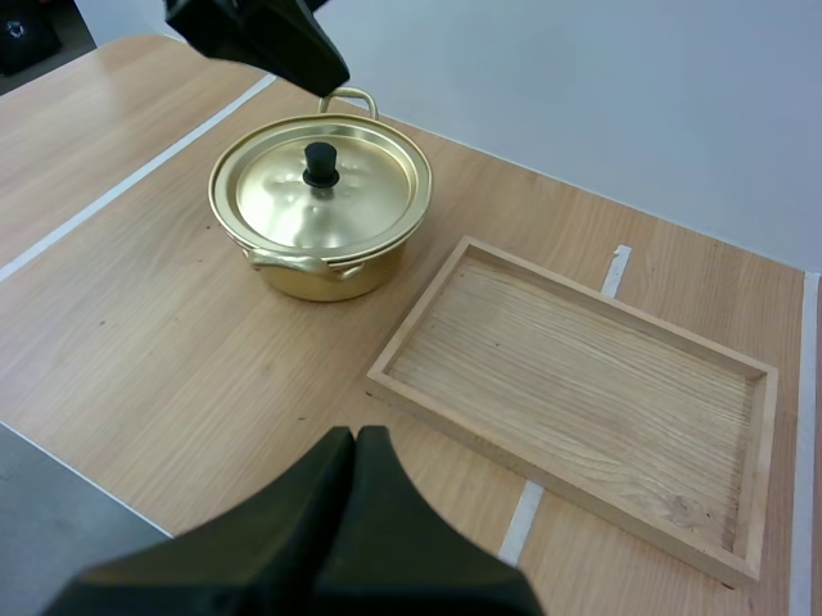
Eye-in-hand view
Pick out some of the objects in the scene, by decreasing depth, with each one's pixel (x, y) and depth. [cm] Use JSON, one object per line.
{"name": "gold metal pot", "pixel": [326, 207], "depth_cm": 36.2}
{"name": "wooden tray", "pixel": [662, 431], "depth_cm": 34.6}

